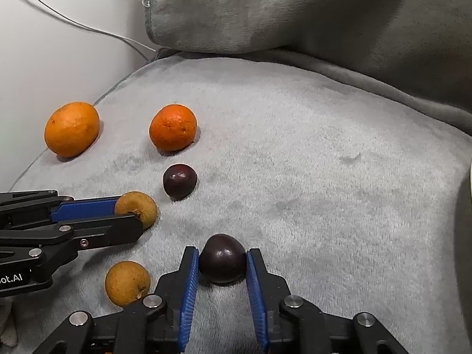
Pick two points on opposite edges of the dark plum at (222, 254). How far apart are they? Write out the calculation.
Actual span ~ 2.5 cm
Edges: (222, 233), (222, 284)
Span in the image = 284 - 233 = 51 px
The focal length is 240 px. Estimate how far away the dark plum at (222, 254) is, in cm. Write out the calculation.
Distance = focal length * actual span / span in the image = 240 * 2.5 / 51 = 11.8 cm
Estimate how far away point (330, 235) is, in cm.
12.0
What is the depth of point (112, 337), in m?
0.062
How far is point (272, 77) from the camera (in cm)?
22.2
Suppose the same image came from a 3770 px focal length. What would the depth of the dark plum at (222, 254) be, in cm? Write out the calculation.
Distance = focal length * actual span / span in the image = 3770 * 2.5 / 51 = 184.8 cm
